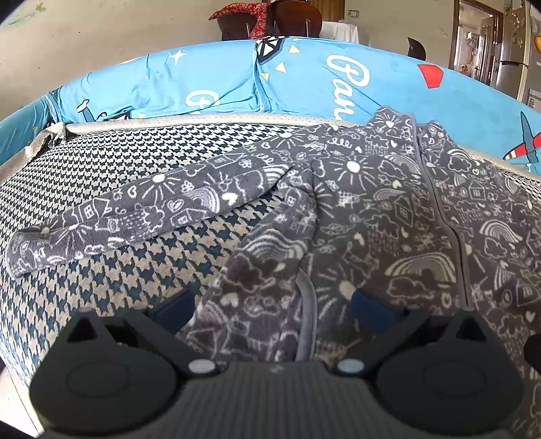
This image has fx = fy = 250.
viewer distance to pixel (246,219): 25.5 cm.
viewer distance to pixel (166,218): 23.3 cm.
viewer distance to pixel (125,58): 97.6 cm.
viewer distance to pixel (434,100): 37.1 cm.
viewer distance to pixel (244,331): 14.7 cm.
